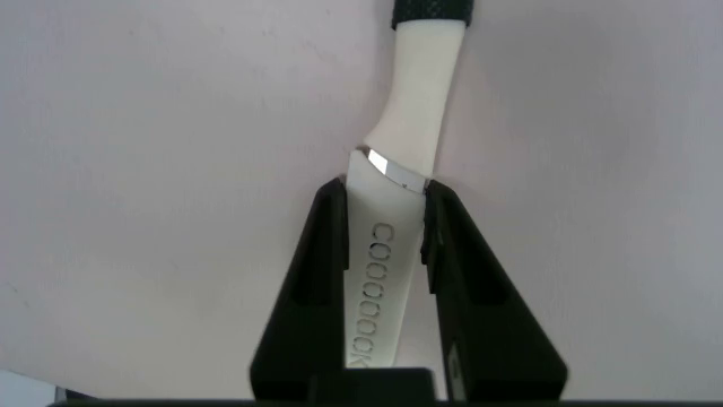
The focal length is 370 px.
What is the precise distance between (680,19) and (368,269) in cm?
12.2

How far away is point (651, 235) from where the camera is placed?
0.130 metres

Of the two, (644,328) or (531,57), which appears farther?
(644,328)

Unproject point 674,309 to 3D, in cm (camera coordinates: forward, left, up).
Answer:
(14.1, -12.1, -4.1)

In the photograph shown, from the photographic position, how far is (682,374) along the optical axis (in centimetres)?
15.2

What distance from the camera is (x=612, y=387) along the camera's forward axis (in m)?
0.151

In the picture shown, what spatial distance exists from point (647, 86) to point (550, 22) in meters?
0.038

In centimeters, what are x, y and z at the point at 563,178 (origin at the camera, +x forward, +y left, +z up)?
(12.1, -6.7, 0.8)

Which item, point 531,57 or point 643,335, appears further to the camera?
point 643,335

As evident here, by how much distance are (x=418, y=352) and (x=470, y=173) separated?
7.3cm

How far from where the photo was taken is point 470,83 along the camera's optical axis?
112mm

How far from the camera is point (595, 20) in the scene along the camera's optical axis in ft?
0.348

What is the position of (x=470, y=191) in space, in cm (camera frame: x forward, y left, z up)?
(12.3, -3.7, 0.4)

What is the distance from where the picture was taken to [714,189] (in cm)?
12.6

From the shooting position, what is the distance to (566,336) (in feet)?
0.463

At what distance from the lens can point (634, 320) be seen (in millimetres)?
141

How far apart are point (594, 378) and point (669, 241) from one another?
0.062 meters

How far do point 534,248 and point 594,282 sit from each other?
0.095ft

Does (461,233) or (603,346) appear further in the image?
(603,346)

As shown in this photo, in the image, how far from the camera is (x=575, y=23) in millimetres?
106

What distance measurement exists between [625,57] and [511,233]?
0.063 meters
